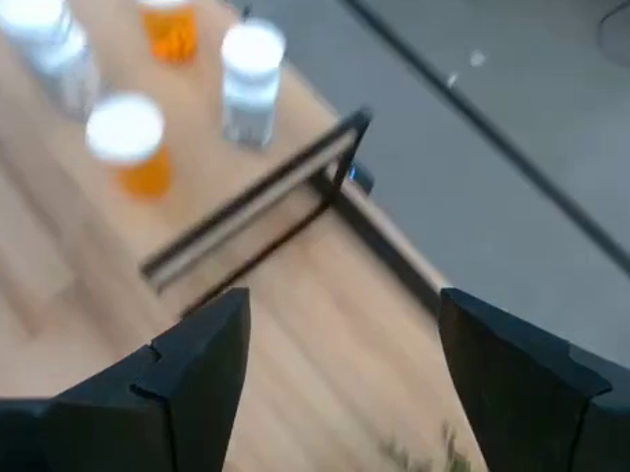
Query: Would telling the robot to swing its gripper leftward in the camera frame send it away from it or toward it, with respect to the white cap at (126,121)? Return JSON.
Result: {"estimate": "toward it"}
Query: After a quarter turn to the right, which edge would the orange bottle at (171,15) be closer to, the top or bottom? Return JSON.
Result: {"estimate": "top"}
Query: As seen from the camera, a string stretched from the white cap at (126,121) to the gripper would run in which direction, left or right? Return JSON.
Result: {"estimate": "right"}
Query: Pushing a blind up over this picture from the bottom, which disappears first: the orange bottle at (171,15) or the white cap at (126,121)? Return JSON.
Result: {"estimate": "the white cap"}
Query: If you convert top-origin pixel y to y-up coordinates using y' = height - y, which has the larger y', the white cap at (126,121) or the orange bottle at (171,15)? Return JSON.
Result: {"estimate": "the orange bottle"}
